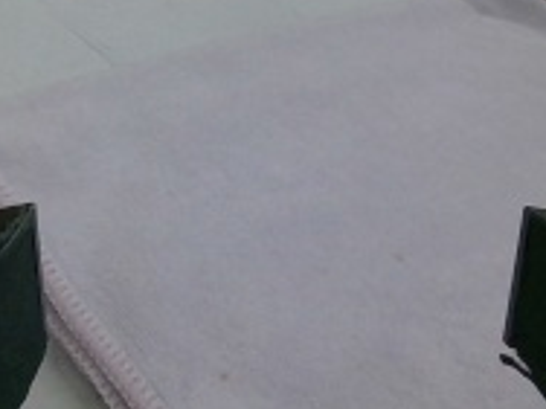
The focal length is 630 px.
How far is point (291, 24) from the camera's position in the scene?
0.35 meters

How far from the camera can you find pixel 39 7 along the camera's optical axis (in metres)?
0.30

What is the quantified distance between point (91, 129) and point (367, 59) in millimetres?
166

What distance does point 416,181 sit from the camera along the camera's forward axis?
0.26m

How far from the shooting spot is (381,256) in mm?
217

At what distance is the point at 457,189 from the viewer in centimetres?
25.9

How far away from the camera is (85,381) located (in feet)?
0.50

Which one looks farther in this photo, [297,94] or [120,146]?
[297,94]

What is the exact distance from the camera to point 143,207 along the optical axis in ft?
0.68

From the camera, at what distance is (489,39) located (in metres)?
0.40

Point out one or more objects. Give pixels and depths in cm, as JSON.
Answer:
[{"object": "towel", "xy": [355, 198], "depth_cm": 23.8}]

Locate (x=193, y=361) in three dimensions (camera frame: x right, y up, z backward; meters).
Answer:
(-0.021, -0.041, -0.164)

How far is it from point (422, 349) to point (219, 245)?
0.07m

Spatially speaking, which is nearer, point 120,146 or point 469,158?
point 120,146

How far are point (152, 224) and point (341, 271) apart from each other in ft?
0.21

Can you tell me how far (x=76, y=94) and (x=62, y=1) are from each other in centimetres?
9.3

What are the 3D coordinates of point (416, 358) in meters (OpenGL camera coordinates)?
(0.041, -0.044, -0.184)

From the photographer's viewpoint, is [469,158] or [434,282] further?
[469,158]
